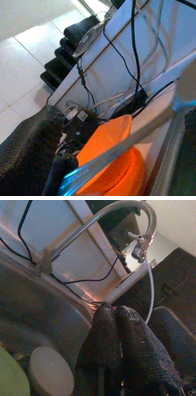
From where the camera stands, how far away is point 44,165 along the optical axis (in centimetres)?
7.4

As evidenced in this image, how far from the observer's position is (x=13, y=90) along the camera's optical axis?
0.890 metres

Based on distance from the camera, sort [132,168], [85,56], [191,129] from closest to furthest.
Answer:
[191,129] < [132,168] < [85,56]

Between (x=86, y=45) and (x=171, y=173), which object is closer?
(x=171, y=173)

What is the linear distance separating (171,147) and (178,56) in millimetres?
264

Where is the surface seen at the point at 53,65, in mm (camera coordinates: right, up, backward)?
(-188, 138, -824)

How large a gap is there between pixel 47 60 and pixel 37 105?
267mm

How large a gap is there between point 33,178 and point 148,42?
45.3 cm

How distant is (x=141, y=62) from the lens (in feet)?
1.655

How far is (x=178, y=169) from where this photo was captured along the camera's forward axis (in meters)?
0.255

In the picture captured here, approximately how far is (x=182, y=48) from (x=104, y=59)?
225mm

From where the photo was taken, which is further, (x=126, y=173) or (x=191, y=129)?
(x=126, y=173)

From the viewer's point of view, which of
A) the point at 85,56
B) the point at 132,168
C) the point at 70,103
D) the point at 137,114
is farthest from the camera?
the point at 70,103

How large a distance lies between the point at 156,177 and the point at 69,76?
20.48 inches

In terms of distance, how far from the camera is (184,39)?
0.424m

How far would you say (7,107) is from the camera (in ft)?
2.789

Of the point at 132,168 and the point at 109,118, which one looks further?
the point at 109,118

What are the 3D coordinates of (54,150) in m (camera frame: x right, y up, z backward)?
(-0.019, -0.023, -0.084)

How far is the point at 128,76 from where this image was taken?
0.560 m

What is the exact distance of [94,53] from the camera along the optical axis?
57.5 centimetres

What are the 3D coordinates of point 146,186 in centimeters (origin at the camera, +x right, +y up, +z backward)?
(6.9, -12.4, -25.9)

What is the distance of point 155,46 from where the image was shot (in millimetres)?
459

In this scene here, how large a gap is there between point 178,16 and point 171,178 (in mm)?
331
